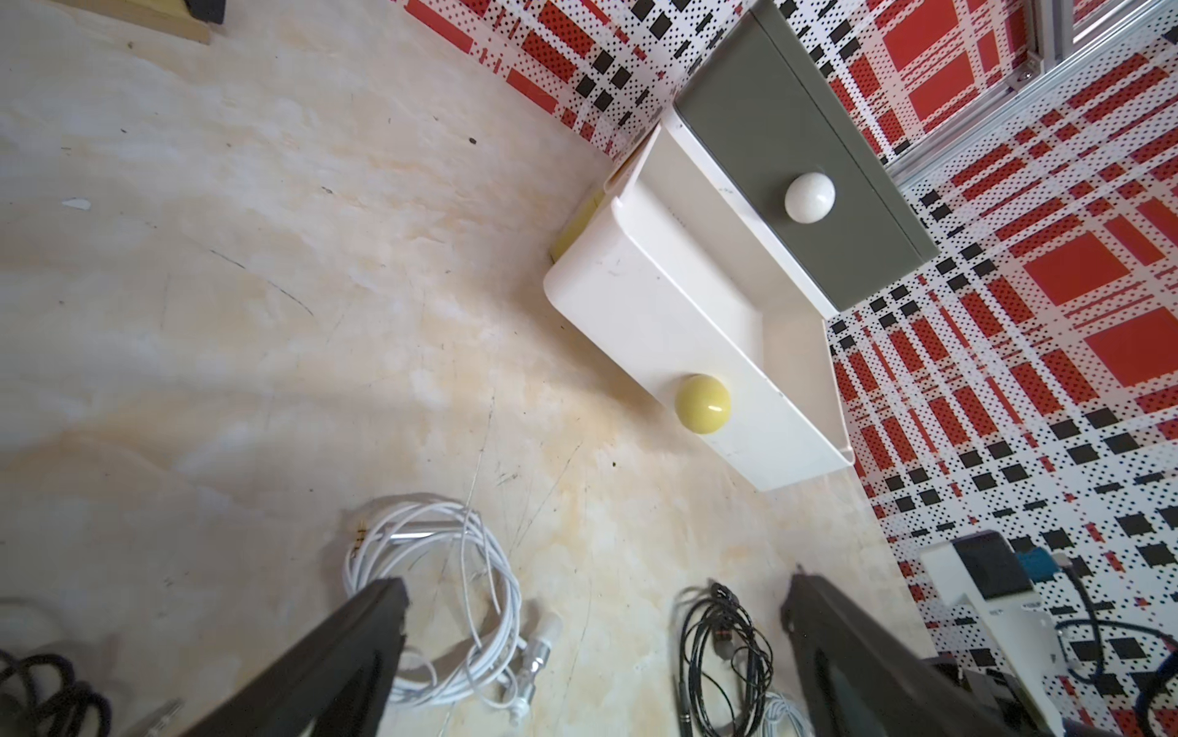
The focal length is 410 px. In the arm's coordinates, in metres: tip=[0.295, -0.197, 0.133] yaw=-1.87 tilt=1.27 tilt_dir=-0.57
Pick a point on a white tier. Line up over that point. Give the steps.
White tier: pixel (638, 306)
Spot straight below the gripper: (402, 659)
Error right in the picture ~ 0.038 m
Error up in the picture ~ 0.128 m
Picture right, in the arm's axes = (cos(yaw), sin(yaw)) = (cos(-1.87), sin(-1.87)) = (-0.295, -0.956)
Picture up, in the arm's axes = (-sin(yaw), cos(yaw)) = (0.956, -0.295)
Move = error right * picture right + error up * picture up = 0.038 * (-0.295, -0.956) + 0.128 * (0.956, -0.295) = (0.111, -0.074) m
Target = tip + move = (0.295, -0.197) + (0.111, -0.074) = (0.406, -0.271) m
Length of the move = sqrt(0.111**2 + (-0.074)**2) = 0.133 m
Lined up already (within 0.02 m)? 0.133 >= 0.02, so no
